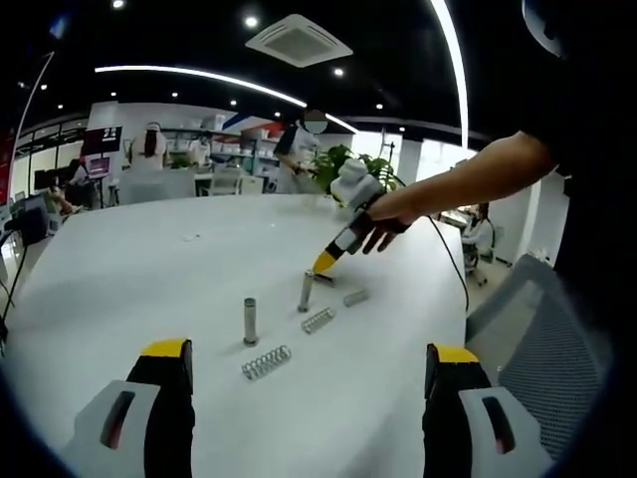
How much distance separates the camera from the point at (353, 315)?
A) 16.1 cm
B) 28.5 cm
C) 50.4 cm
B) 28.5 cm

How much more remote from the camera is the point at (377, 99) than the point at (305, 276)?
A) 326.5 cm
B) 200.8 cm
A) 326.5 cm

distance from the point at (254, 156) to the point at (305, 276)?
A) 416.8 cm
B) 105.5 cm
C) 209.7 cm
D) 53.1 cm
A) 416.8 cm

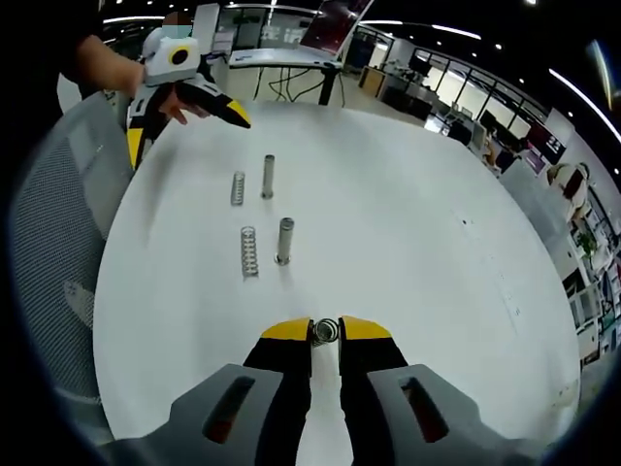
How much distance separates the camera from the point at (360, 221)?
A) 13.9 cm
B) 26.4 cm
B) 26.4 cm

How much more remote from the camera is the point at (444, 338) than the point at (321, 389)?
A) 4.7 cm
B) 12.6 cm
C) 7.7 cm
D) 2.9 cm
A) 4.7 cm

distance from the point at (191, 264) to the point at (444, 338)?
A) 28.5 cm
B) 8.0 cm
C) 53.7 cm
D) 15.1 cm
A) 28.5 cm

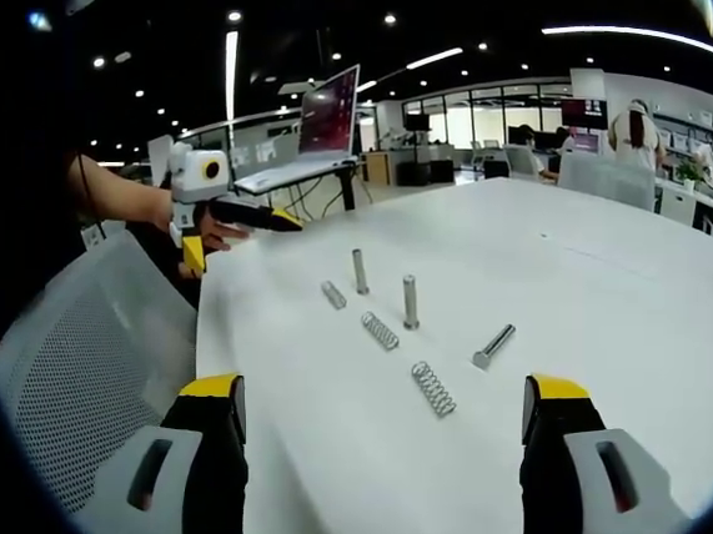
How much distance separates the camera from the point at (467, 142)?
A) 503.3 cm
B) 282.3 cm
A) 503.3 cm

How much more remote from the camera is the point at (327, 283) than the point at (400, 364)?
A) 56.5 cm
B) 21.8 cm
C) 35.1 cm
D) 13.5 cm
D) 13.5 cm

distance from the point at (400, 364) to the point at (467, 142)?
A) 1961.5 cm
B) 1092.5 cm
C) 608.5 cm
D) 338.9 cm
C) 608.5 cm

